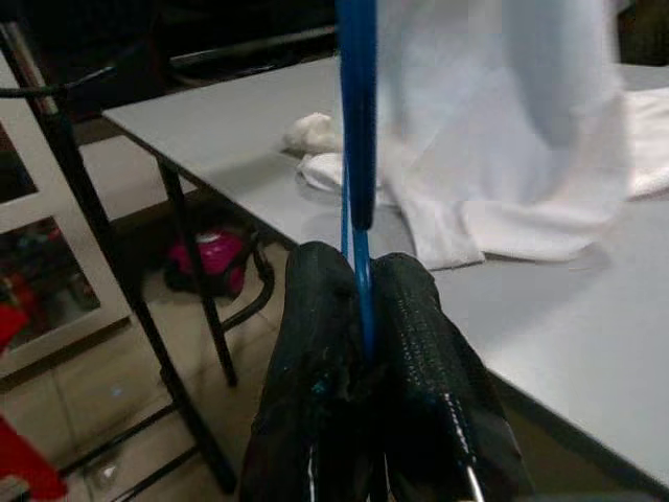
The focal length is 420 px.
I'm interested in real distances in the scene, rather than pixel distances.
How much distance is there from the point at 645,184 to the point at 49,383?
129.7cm

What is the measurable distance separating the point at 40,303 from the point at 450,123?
45.59 inches

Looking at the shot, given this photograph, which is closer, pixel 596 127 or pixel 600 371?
pixel 600 371

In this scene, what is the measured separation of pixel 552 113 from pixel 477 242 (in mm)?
99

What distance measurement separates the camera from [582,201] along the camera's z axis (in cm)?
26.8

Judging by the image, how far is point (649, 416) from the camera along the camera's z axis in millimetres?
187

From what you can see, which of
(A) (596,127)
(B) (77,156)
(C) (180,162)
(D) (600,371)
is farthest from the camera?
(B) (77,156)

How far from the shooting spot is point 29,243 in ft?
3.25

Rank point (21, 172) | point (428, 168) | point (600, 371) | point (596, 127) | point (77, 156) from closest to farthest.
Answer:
point (600, 371)
point (596, 127)
point (428, 168)
point (77, 156)
point (21, 172)

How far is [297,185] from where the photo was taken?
40.1 centimetres

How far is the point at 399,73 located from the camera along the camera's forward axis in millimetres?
319

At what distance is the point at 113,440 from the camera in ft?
2.90

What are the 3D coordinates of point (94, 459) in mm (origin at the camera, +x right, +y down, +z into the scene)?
(-520, 449, 884)

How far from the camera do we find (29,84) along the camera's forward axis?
1.726 ft

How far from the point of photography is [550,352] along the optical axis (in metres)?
0.22

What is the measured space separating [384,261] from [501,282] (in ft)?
0.65

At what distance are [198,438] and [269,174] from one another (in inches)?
27.02

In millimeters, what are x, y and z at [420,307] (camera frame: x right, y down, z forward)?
(14, 10, 71)

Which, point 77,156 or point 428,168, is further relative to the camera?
point 77,156

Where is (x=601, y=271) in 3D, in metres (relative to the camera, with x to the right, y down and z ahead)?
(0.166, 0.015, 0.266)

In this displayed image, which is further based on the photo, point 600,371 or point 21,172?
point 21,172

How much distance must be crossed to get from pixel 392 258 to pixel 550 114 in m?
0.25

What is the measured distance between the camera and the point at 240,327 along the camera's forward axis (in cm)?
117.4
